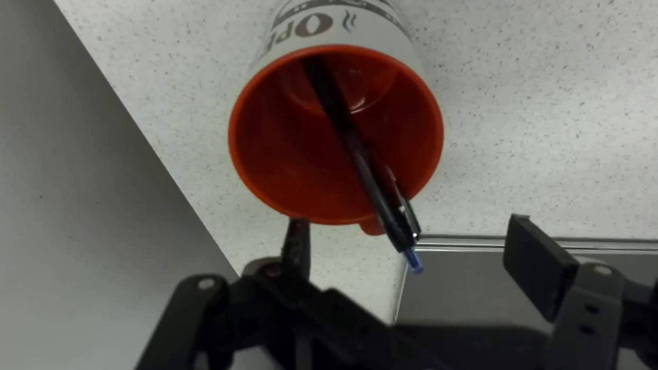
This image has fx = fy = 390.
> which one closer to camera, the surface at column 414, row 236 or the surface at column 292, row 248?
surface at column 292, row 248
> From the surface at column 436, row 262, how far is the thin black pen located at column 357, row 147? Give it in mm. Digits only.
188
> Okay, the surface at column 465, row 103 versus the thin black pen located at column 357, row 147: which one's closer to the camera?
thin black pen located at column 357, row 147
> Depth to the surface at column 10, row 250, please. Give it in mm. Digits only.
276
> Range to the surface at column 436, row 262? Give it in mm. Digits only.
321
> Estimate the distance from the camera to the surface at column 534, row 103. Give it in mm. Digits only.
240
